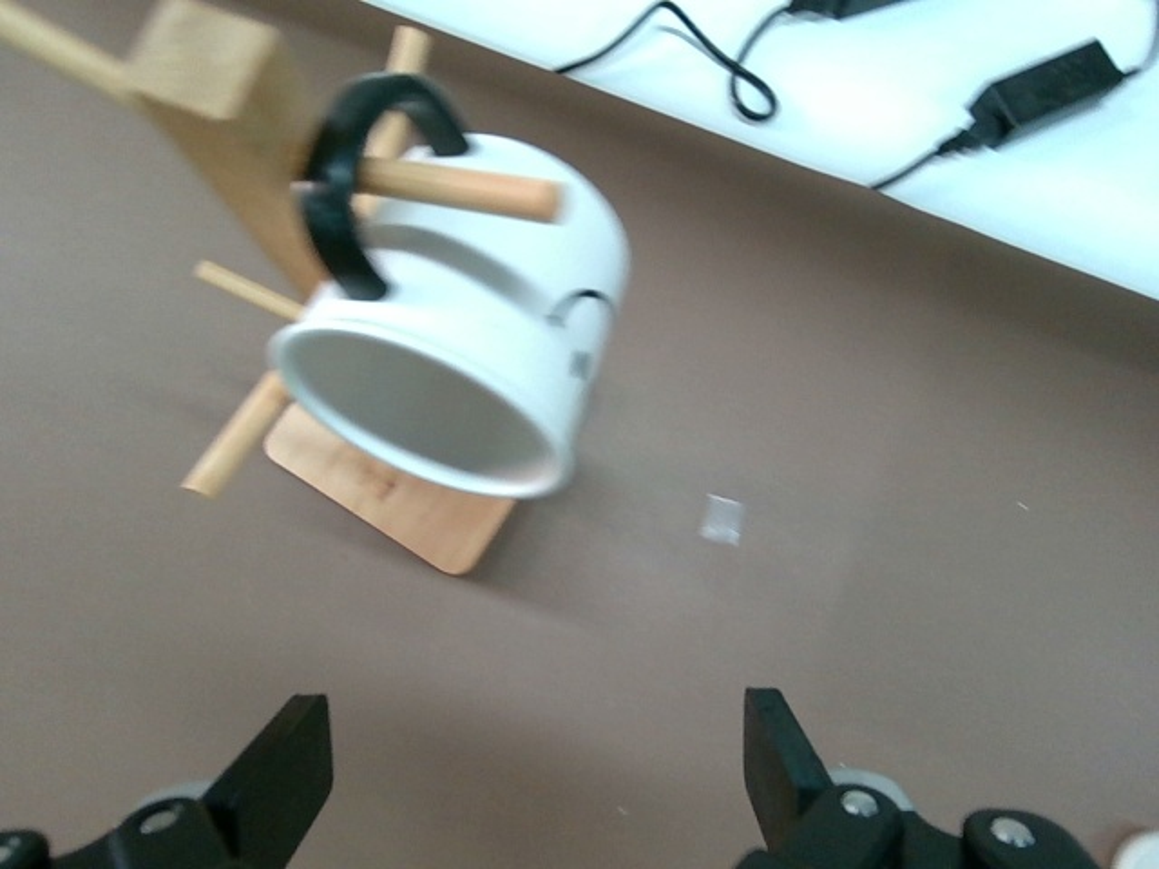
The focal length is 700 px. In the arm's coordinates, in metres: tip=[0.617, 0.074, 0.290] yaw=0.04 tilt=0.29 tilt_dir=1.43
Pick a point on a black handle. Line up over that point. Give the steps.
Black handle: pixel (375, 95)
Spot straight below the gripper: (549, 627)
Gap right in the image ~ -0.040 m
Gap up in the image ~ 0.151 m
Image right, in the arm's axes = (cos(yaw), sin(yaw)) = (cos(0.04), sin(0.04)) = (0.999, 0.040)
Image up, in the arm's axes = (-sin(yaw), cos(yaw)) = (-0.040, 0.999)
Move = gap right * image right + gap up * image up = -0.040 * (0.999, 0.040) + 0.151 * (-0.040, 0.999) = (-0.046, 0.149) m
Goal = tip + move = (0.617, 0.074) + (-0.046, 0.149) = (0.571, 0.223) m
Distance to move = sqrt((-0.046)**2 + 0.149**2) = 0.156 m
Lined up before the move (within 0.02 m)? 0.156 >= 0.02, so no
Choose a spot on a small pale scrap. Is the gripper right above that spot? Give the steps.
Small pale scrap: pixel (721, 524)
Spot straight below the gripper: (549, 627)
Gap right in the image ~ 0.117 m
Gap up in the image ~ 0.065 m
Image right, in the arm's axes = (cos(yaw), sin(yaw)) = (cos(0.04), sin(0.04)) = (0.999, 0.040)
Image up, in the arm's axes = (-sin(yaw), cos(yaw)) = (-0.040, 0.999)
Move = gap right * image right + gap up * image up = 0.117 * (0.999, 0.040) + 0.065 * (-0.040, 0.999) = (0.114, 0.070) m
Goal = tip + move = (0.617, 0.074) + (0.114, 0.070) = (0.731, 0.144) m
Distance to move = sqrt(0.114**2 + 0.070**2) = 0.134 m
Lined up (within 0.02 m)? 0.134 >= 0.02, so no
